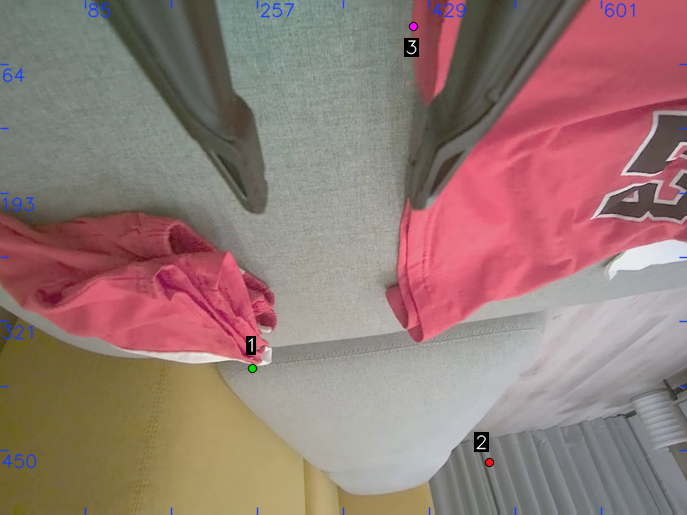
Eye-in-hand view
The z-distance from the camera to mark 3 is 14.5 centimeters.
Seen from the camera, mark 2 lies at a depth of 322.5 centimeters.
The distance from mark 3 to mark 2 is 384.0 centimeters.
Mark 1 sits 56.1 centimeters from the camera.
